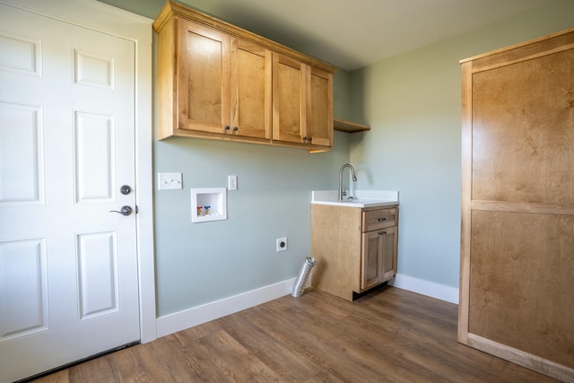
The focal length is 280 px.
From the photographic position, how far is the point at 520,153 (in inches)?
67.1

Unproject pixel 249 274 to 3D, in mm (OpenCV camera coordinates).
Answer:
(-328, 736, 2514)

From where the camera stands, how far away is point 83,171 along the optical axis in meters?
1.72

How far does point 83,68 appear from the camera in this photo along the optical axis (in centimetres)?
170

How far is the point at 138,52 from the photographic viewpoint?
6.15ft

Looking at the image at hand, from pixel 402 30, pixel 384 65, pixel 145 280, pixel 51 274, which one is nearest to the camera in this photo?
pixel 51 274

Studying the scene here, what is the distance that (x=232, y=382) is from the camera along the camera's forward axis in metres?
1.58

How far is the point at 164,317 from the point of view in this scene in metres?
2.04

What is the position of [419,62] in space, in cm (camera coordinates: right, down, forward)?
(133, -129, 286)

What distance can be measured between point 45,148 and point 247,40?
1.45 metres

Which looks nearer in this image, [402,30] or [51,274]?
[51,274]

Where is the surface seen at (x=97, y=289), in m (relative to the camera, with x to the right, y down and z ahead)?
(-1.19, 0.61, 1.78)

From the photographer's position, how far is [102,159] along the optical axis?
1.78 metres

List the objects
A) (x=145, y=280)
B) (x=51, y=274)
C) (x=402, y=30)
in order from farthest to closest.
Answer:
(x=402, y=30) > (x=145, y=280) > (x=51, y=274)

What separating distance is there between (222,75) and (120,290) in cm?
158

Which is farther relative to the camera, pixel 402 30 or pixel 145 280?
pixel 402 30

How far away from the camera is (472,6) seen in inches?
84.7

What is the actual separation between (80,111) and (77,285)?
3.42 ft

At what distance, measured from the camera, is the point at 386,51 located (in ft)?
9.60

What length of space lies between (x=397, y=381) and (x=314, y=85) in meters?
2.27

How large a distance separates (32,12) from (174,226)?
4.75 ft

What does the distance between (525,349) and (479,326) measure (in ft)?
0.79

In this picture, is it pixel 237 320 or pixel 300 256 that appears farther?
pixel 300 256
